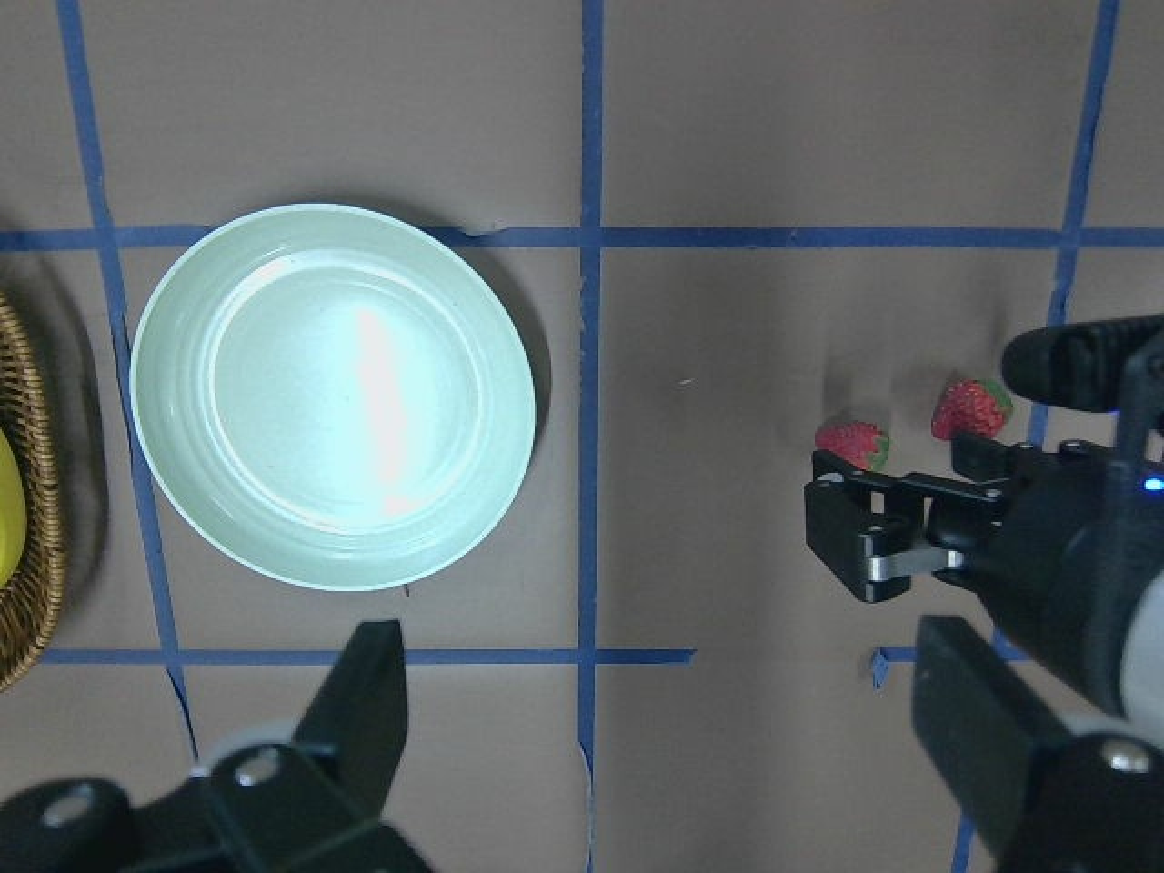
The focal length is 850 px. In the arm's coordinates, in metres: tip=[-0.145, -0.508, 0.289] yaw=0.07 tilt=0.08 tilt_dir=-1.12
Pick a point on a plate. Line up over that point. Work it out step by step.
Plate: at (333, 386)
Going straight down, the gripper lands at: (614, 353)
Offset right in the image ~ -0.144 m
Offset up in the image ~ -0.013 m
Image right, in the arm's axes = (cos(yaw), sin(yaw)) = (cos(0.07), sin(0.07)) = (0.998, 0.070)
Image up, in the arm's axes = (-sin(yaw), cos(yaw)) = (-0.070, 0.998)
Move = offset right * image right + offset up * image up = -0.144 * (0.998, 0.070) + (-0.013) * (-0.070, 0.998) = (-0.143, -0.023) m
Goal = tip + move = (-0.145, -0.508) + (-0.143, -0.023) = (-0.288, -0.531) m
Length of the move = sqrt((-0.143)**2 + (-0.023)**2) = 0.145 m
Lined up before moving (within 0.02 m)? 0.145 >= 0.02, so no
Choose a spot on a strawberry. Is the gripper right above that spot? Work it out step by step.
Strawberry: at (975, 404)
Going straight down, the gripper lands at: (614, 353)
Offset right in the image ~ 0.178 m
Offset up in the image ~ -0.024 m
Image right, in the arm's axes = (cos(yaw), sin(yaw)) = (cos(0.07), sin(0.07)) = (0.998, 0.070)
Image up, in the arm's axes = (-sin(yaw), cos(yaw)) = (-0.070, 0.998)
Move = offset right * image right + offset up * image up = 0.178 * (0.998, 0.070) + (-0.024) * (-0.070, 0.998) = (0.179, -0.011) m
Goal = tip + move = (-0.145, -0.508) + (0.179, -0.011) = (0.034, -0.519) m
Length of the move = sqrt(0.179**2 + (-0.011)**2) = 0.179 m
Lined up (within 0.02 m)? 0.179 >= 0.02, so no
